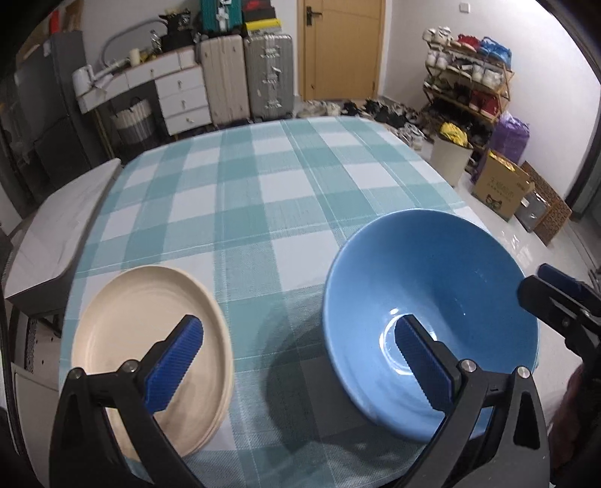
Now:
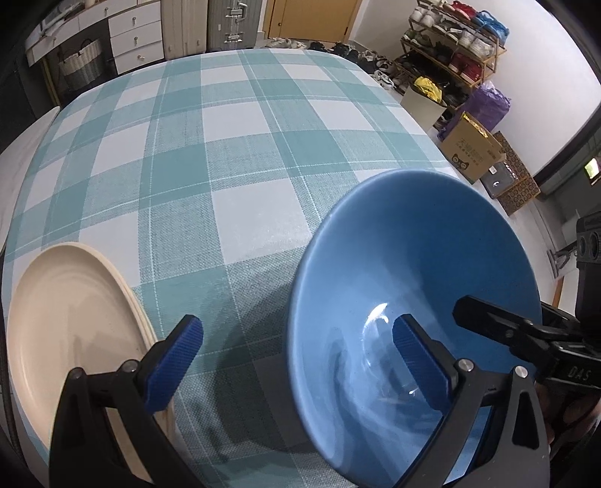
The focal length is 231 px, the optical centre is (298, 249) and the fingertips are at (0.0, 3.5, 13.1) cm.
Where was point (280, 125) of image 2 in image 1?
[322, 189]
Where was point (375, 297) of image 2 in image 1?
[393, 308]
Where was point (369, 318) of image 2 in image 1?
[388, 325]
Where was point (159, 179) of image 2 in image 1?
[229, 229]
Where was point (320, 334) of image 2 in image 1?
[351, 337]
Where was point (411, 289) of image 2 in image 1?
[424, 304]
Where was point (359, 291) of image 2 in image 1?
[381, 303]
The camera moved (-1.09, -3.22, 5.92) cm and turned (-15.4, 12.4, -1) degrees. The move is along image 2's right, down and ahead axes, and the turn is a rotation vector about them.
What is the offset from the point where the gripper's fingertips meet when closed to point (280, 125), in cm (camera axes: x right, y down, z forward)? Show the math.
Same point in image 1: (322, 189)
Lens distortion: too large to triangulate
Estimated depth ≈ 24.8 cm
Right of the camera ≈ -2.2 cm
Down from the camera ≈ -14.9 cm
From the fingertips = (right, down, depth) − fingertips = (-2.2, -14.9, 24.8) − (0.0, 3.5, 13.1) = (-2.2, -18.4, 11.7) cm
Between the fingers? no
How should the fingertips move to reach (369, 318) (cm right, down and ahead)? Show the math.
Same point in image 1: (388, 325)
Lens distortion: small
Without the rotation = (388, 325) rotated by (15.4, -12.4, 1) degrees = (330, 259)
Disparity in y = 259 − 318 = -59 px
Pixels from centre = 259 − 249 = 10 px
Depth = (focal length × move down − pixels from centre × move ahead) / disparity = (231 × (-3.22) − 10 × 5.92) / (-59) = (-743.82 − 59.2) / (-59) = -803.02 / (-59) = 13.6 cm
Right of the camera ≈ 4.4 cm
Down from the camera ≈ 4.4 cm
From the fingertips = (right, down, depth) − fingertips = (4.4, 4.4, 13.6) − (0.0, 3.5, 13.1) = (4.4, 0.9, 0.5) cm
Between the fingers? maybe
